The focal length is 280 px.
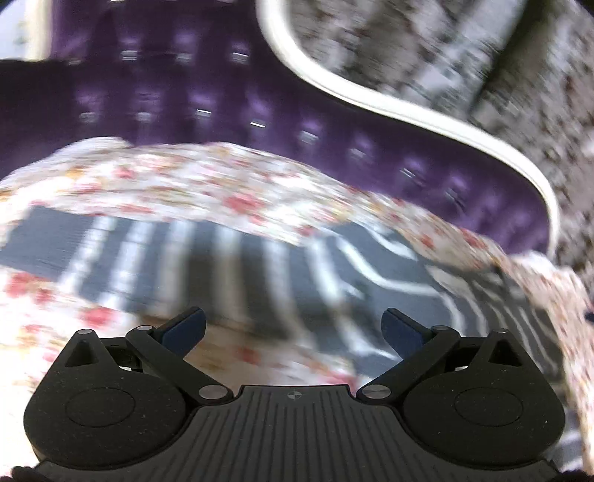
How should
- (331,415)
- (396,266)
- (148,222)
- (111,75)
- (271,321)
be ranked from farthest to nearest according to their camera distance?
1. (111,75)
2. (396,266)
3. (148,222)
4. (271,321)
5. (331,415)

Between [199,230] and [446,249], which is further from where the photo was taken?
[446,249]

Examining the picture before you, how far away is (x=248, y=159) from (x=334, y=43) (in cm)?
27.0

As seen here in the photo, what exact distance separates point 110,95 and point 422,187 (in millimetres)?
555

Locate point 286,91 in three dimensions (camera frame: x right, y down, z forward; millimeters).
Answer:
(-12, -260, 406)

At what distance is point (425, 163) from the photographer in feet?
1.399

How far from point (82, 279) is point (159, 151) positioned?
0.788ft

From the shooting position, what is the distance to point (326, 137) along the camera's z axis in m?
0.437

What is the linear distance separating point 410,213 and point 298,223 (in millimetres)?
214

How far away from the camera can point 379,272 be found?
250mm

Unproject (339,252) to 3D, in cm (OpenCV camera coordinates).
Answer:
(4.1, 0.4, 24.9)

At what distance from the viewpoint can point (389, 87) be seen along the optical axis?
1.369ft

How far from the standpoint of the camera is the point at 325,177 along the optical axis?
42.4 centimetres

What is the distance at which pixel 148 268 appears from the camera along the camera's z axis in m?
0.181

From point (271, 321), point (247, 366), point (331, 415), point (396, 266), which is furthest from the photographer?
point (396, 266)

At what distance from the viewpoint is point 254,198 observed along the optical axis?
0.297m

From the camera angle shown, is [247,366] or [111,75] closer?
[247,366]

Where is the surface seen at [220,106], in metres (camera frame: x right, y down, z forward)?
(-0.121, -0.233, 0.402)

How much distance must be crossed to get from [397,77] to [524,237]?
16.76 inches

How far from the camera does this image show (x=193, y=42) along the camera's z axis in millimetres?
334

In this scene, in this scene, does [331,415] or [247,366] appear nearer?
[331,415]

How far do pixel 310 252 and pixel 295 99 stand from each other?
0.982ft

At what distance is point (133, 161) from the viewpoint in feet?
0.964
